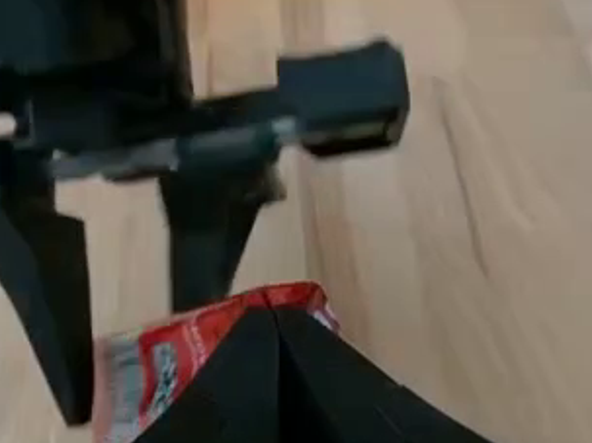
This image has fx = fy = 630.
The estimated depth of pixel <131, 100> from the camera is 179mm.
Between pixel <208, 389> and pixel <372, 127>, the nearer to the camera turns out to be pixel <208, 389>.
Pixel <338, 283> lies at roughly 272mm from the camera.
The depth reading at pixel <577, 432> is 219mm.
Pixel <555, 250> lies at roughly 256mm from the camera.
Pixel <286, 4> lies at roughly 385mm from the camera.
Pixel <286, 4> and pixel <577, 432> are 278mm apart.
